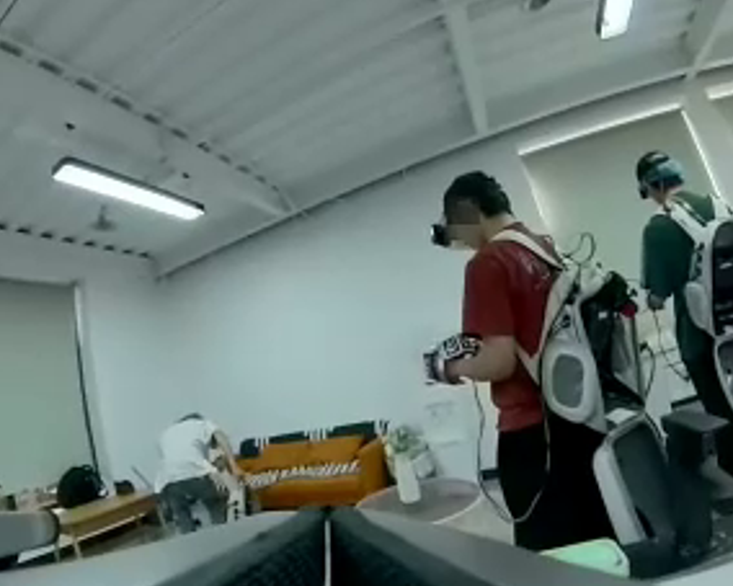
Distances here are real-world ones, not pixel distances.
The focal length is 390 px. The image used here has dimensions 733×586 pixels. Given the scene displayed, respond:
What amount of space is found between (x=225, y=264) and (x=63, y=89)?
253.2 cm

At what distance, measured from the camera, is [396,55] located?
7.477 ft

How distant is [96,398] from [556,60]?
4956mm

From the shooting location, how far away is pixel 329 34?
6.539 feet

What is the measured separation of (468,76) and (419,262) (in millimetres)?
1505

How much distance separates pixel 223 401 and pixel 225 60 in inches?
125.89

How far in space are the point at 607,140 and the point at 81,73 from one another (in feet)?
12.256

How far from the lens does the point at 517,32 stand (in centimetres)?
224.8

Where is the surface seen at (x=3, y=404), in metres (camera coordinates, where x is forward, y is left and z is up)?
(2.562, 3.241, -0.971)

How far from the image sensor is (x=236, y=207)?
369.6 centimetres

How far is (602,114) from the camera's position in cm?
290.9

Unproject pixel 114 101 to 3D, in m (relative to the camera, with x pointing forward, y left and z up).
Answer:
(1.933, 1.475, 1.171)

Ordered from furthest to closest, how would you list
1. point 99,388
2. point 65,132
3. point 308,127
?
point 99,388, point 308,127, point 65,132

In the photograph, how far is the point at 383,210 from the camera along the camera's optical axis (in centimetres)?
347.0

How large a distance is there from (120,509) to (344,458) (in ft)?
6.158

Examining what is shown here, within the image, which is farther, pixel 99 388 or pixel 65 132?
pixel 99 388

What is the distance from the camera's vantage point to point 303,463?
3.138m

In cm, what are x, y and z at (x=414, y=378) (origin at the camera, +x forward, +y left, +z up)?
(320.4, -40.5, -70.9)

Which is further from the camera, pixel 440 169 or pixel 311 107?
pixel 440 169

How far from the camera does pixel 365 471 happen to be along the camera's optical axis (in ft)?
8.824

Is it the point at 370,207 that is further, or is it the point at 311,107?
the point at 370,207

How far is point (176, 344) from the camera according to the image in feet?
13.533

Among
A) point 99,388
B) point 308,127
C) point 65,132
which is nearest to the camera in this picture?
point 65,132
